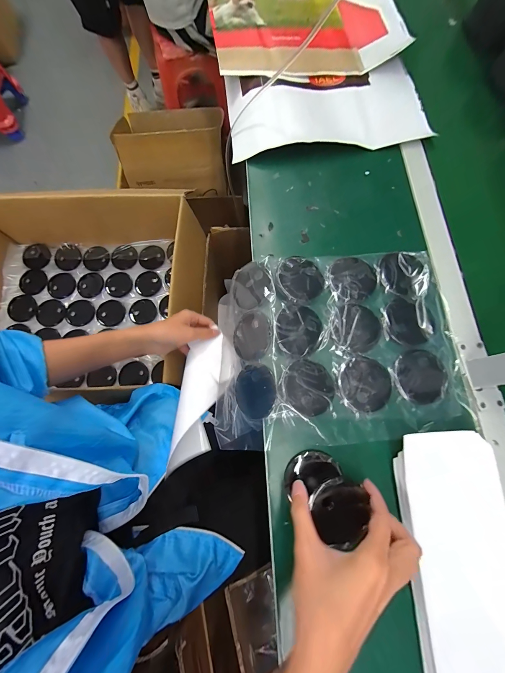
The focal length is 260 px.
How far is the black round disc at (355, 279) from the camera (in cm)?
40.5
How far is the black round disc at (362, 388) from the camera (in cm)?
36.3
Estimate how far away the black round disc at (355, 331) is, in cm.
38.3
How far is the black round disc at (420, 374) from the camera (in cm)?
36.7
